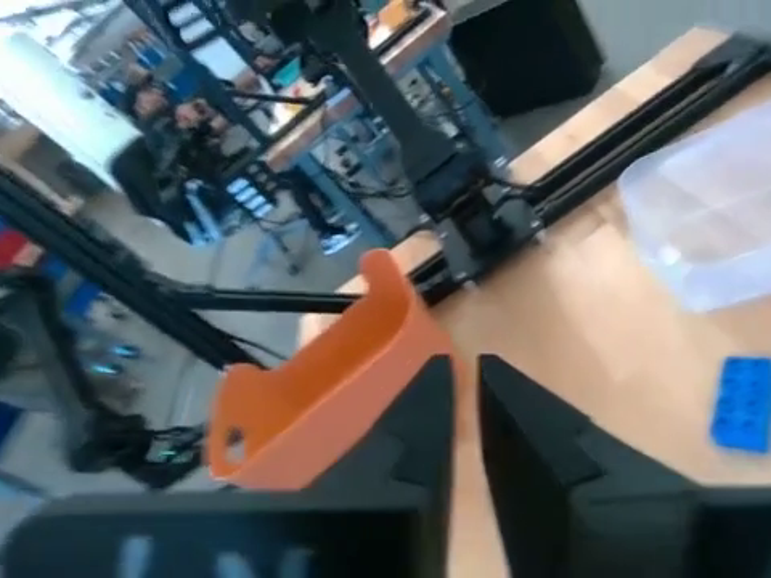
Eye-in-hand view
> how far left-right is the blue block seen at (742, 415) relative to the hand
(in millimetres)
203 millimetres to the right
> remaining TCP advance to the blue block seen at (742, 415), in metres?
~0.197 metres
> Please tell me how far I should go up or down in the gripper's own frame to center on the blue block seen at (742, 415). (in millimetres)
145 millimetres down
